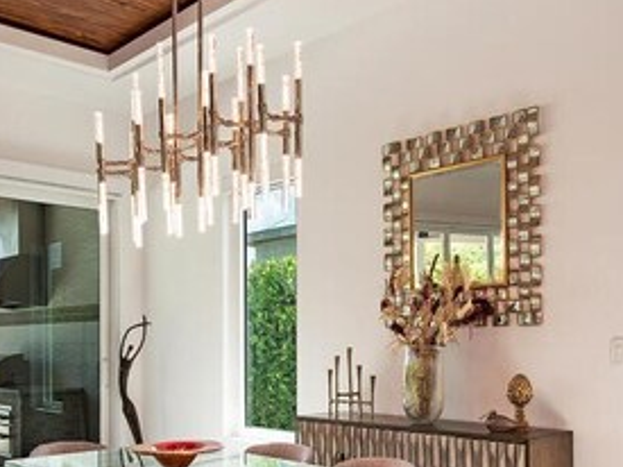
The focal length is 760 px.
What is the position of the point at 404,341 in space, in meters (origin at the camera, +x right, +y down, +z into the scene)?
(0.47, 0.56, 3.92)

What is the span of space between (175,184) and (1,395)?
365 centimetres

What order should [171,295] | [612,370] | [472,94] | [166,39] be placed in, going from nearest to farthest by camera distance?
[612,370] → [472,94] → [166,39] → [171,295]

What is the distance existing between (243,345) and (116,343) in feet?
4.05

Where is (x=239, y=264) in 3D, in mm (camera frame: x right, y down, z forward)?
(-556, 246, 5755)

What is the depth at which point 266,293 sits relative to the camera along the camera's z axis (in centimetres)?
551

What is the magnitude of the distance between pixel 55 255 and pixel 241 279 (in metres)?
1.51

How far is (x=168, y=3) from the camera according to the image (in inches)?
190

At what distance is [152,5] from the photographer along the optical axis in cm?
487

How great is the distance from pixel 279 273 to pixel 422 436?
6.74ft

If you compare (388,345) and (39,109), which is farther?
(39,109)

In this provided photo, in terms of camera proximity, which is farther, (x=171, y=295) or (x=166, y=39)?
(x=171, y=295)

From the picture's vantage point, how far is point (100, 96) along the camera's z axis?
6.01 metres

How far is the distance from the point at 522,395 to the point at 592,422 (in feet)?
1.14

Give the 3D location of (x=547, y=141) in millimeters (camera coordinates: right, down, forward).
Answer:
(1121, -418, 3836)

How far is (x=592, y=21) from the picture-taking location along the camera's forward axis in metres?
3.74

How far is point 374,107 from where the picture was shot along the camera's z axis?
4644 mm

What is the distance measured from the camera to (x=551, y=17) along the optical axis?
3888 millimetres

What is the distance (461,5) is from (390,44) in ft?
1.57

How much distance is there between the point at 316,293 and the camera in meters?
4.85

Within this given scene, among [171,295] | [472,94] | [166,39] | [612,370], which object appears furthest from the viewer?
[171,295]

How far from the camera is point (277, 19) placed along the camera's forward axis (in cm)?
468
